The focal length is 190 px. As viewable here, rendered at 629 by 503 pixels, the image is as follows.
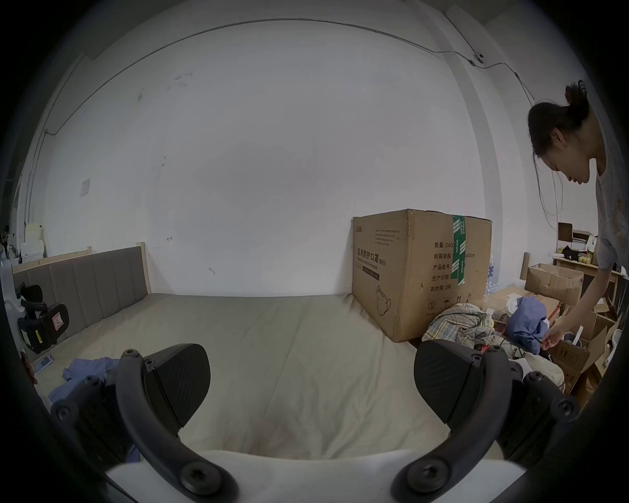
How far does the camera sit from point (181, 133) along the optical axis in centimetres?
94.7

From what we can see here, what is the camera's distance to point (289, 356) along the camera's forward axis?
560 millimetres

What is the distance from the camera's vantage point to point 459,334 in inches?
18.17

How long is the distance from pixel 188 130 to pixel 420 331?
181.8 centimetres

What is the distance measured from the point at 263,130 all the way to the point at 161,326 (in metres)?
1.268

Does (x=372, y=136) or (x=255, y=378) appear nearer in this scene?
(x=255, y=378)

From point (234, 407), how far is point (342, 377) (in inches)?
12.19

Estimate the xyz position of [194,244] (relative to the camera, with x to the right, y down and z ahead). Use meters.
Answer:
(-0.796, -0.053, 1.065)

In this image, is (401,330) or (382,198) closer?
(401,330)

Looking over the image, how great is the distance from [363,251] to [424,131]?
115.5 cm

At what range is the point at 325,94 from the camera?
1033 mm

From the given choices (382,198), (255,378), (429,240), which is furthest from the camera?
(382,198)

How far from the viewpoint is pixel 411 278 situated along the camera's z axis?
590mm

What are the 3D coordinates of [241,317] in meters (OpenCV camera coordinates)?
(-0.355, 0.319, 0.830)

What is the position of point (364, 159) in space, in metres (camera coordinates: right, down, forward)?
(0.329, -0.616, 1.117)

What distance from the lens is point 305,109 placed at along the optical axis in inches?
40.86

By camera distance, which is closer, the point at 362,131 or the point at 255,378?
the point at 255,378

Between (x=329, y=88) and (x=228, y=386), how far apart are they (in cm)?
174.3

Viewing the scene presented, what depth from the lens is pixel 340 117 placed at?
1064 mm

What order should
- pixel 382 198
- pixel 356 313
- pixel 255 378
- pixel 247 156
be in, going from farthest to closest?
pixel 382 198
pixel 247 156
pixel 356 313
pixel 255 378

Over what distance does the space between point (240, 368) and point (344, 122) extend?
144.9cm

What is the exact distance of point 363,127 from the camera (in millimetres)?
1085

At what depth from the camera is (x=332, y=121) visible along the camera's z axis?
1.065 metres
